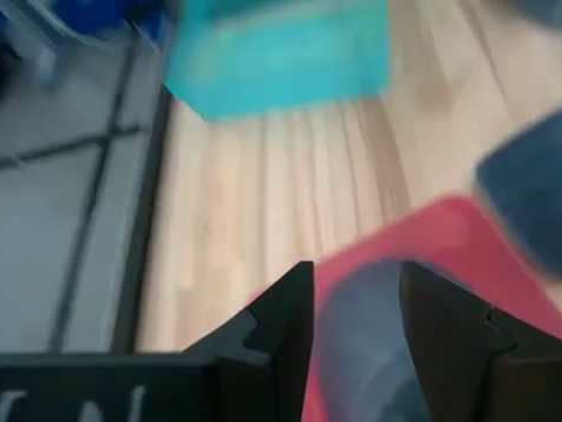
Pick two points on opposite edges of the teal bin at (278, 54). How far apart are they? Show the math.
Real size ≈ 25.3 cm
Edge pixels: (170, 59), (388, 59)
Apparent size = 388 − 170 = 218 px
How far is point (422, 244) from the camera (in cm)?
30.9
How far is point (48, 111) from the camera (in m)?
2.143
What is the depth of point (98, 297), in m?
1.464
